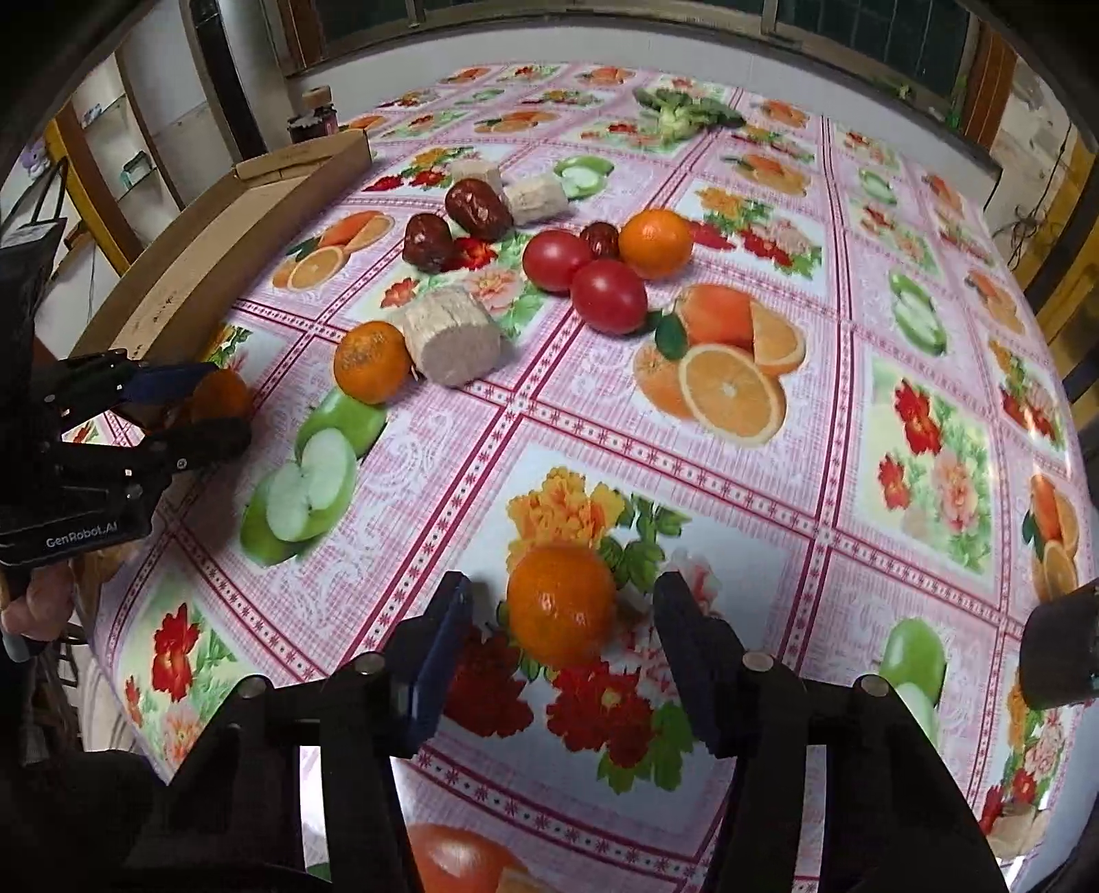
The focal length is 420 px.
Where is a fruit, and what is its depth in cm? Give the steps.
Position in the image: (558, 587)
Endpoints: (507, 605), (615, 605)
Apparent size = 615 - 507 = 108 px
True size ≈ 2.7 cm
Depth = focal length * true size / apparent size = 420 * 2.7 / 108 = 10.5 cm
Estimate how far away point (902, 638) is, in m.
0.110
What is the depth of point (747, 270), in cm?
19.1
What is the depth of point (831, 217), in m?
0.227
